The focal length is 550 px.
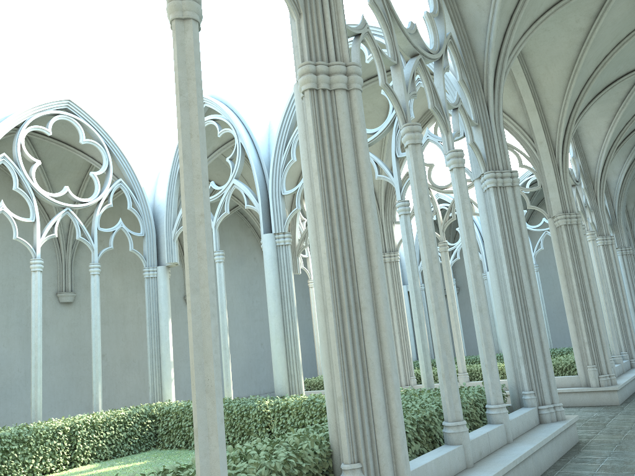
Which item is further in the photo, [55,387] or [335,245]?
[55,387]

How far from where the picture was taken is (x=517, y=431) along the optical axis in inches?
270

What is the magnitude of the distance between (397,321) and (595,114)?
7973 mm

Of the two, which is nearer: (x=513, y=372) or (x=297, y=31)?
(x=297, y=31)

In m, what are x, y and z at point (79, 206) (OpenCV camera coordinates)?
(-5.22, -0.69, 12.04)

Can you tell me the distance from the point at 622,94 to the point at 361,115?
12838 mm

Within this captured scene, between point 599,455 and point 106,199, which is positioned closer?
point 599,455

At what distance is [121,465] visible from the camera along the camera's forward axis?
31.2 feet

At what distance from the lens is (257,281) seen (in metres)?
22.5

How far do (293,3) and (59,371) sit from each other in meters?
13.7

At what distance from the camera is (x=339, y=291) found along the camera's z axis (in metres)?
4.36

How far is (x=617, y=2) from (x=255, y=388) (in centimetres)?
1690

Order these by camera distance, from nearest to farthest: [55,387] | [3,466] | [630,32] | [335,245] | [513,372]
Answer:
[335,245] < [513,372] < [3,466] < [630,32] < [55,387]

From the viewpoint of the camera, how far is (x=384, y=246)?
14850 millimetres

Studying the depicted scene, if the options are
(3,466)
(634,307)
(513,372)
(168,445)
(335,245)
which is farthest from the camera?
(634,307)

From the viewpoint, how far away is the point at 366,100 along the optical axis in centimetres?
1363

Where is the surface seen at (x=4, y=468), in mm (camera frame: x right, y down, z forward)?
(-5095, 3762, 8956)

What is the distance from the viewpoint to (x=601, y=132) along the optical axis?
50.8ft

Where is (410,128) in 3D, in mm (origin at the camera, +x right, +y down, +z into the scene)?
(1056, -1238, 6221)

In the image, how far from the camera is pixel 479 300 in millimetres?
6887

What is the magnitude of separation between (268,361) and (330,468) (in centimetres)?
1799

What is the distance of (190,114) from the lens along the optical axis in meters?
3.43

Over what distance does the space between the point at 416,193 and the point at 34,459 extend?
804 cm
